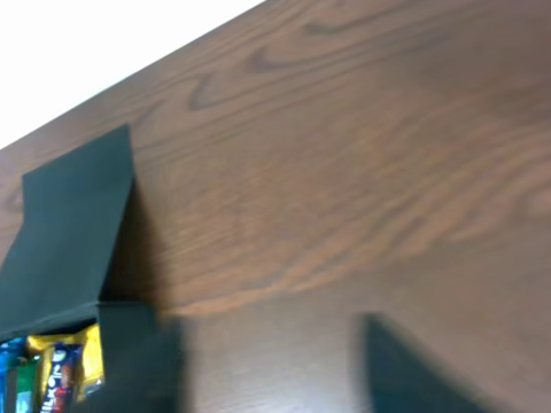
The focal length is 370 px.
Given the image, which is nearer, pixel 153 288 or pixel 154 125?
pixel 153 288

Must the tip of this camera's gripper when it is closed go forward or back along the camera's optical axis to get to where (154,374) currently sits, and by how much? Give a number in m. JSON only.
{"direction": "back", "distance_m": 0.019}

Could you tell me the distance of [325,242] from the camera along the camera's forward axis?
1.217 feet

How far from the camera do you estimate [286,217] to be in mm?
391

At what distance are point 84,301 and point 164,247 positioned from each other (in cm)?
10.7

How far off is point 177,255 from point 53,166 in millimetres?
261

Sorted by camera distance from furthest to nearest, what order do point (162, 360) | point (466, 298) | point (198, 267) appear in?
point (198, 267), point (466, 298), point (162, 360)

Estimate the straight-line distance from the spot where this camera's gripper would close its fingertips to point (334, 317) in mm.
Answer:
273

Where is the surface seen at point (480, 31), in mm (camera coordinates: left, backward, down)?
(-200, -363, -171)

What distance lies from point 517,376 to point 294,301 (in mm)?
191

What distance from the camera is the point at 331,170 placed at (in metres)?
0.386

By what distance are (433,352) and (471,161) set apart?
0.173 metres

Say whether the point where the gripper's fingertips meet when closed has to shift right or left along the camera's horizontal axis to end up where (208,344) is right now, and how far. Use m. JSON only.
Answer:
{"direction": "left", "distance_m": 0.069}

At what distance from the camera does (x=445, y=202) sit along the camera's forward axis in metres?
0.341

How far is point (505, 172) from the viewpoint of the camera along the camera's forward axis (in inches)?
12.95

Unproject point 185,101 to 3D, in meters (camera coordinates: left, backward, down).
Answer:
(0.116, -0.474, -0.135)

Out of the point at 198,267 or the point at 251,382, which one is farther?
the point at 198,267

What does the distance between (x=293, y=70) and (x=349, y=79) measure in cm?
6.8

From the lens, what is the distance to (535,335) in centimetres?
29.6

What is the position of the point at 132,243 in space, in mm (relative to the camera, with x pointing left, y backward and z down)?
(175, -453, 46)

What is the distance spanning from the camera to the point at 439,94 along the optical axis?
0.364 meters

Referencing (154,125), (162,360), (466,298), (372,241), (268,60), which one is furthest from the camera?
(154,125)

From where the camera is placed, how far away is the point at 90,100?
53.9 centimetres

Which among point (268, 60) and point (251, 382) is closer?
point (251, 382)

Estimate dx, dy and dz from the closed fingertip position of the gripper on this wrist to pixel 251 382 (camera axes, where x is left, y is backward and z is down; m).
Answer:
(0.021, -0.270, 0.139)

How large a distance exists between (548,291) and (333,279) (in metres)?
0.173

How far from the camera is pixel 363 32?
0.407 m
